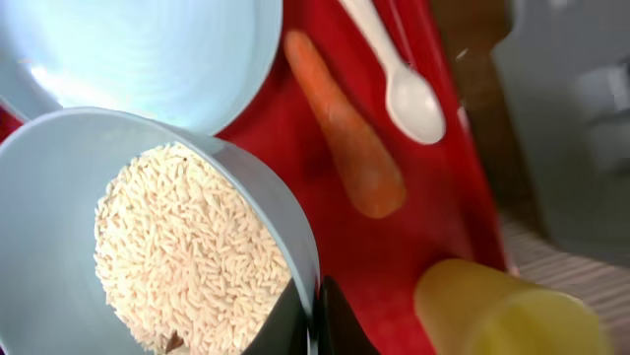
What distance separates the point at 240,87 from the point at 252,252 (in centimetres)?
12.9

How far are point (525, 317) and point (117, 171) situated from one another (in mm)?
200

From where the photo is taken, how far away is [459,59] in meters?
0.224

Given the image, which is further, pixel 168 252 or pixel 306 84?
pixel 306 84

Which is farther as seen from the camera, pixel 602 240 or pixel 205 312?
pixel 602 240

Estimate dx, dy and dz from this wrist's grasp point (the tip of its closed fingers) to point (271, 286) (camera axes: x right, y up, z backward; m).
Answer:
(-0.016, -0.007, -0.026)

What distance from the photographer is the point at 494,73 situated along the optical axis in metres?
0.227

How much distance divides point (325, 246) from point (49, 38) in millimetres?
222

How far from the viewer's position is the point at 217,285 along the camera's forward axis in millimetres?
127

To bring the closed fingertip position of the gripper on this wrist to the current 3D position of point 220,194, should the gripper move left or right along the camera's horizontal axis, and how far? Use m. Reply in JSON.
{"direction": "left", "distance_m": 0.035}

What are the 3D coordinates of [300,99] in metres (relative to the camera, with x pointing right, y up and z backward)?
(-0.010, 0.054, -0.217)

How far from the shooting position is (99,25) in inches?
8.10

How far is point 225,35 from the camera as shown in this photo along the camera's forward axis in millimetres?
210

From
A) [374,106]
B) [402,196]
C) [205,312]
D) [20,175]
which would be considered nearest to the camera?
[20,175]

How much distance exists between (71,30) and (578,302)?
32.6 centimetres

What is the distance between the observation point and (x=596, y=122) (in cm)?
17.6

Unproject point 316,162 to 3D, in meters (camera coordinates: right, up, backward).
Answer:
(0.000, 0.011, -0.220)

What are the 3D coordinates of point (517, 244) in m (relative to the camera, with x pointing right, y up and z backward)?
(0.151, -0.049, -0.237)

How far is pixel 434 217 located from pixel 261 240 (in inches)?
5.94

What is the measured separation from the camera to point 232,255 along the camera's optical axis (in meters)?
0.124

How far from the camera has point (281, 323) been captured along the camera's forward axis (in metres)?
0.065

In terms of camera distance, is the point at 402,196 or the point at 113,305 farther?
the point at 402,196

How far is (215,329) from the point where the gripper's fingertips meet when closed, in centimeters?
5.7

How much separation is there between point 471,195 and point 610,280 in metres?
0.136

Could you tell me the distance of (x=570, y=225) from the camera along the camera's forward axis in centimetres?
21.9

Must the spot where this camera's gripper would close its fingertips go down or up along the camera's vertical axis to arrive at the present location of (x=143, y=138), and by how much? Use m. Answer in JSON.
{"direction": "up", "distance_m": 0.048}

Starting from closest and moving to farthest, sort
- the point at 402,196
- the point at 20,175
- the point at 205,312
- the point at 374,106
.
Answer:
the point at 20,175 → the point at 205,312 → the point at 402,196 → the point at 374,106
